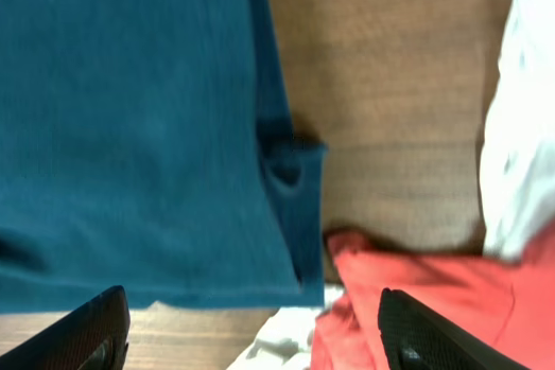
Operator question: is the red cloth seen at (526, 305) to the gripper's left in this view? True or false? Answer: false
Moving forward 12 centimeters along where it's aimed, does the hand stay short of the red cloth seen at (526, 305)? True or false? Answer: false
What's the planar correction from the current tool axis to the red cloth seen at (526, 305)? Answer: right: 13.2 centimeters, down: 5.7 centimeters
